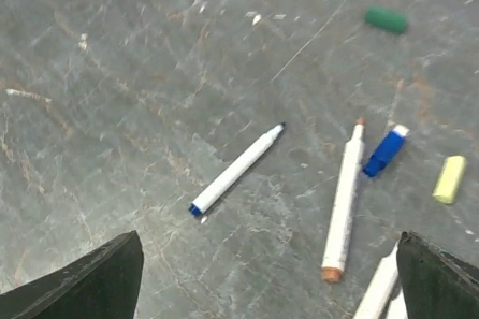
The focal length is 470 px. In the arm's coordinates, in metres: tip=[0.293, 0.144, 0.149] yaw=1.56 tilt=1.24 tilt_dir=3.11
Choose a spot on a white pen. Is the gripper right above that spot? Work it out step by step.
White pen: pixel (228, 177)
Where the gripper would land: (261, 297)
Offset right in the image ≈ -0.022 m
Offset up in the image ≈ 0.074 m
Image right, in the arm's axes = (cos(yaw), sin(yaw)) = (cos(1.56), sin(1.56)) = (0.011, 1.000)
Image up, in the arm's axes = (-sin(yaw), cos(yaw)) = (-1.000, 0.011)
Move = offset right · image right + offset up · image up = -0.022 · (0.011, 1.000) + 0.074 · (-1.000, 0.011) = (-0.074, -0.021) m
New position = tip + move = (0.293, 0.144) + (-0.074, -0.021) = (0.219, 0.123) m
Distance to move = √((-0.074)² + (-0.021)²) = 0.077 m
Lined up (within 0.02 m)? 0.077 ≥ 0.02, so no
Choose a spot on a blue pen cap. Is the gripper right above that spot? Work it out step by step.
Blue pen cap: pixel (389, 147)
Where the gripper would land: (261, 297)
Offset right in the image ≈ 0.082 m
Offset up in the image ≈ 0.093 m
Image right, in the arm's axes = (cos(yaw), sin(yaw)) = (cos(1.56), sin(1.56)) = (0.011, 1.000)
Image up, in the arm's axes = (-sin(yaw), cos(yaw)) = (-1.000, 0.011)
Move = offset right · image right + offset up · image up = 0.082 · (0.011, 1.000) + 0.093 · (-1.000, 0.011) = (-0.092, 0.083) m
New position = tip + move = (0.293, 0.144) + (-0.092, 0.083) = (0.201, 0.227) m
Distance to move = √((-0.092)² + 0.083²) = 0.124 m
Lined up (within 0.02 m)? 0.124 ≥ 0.02, so no
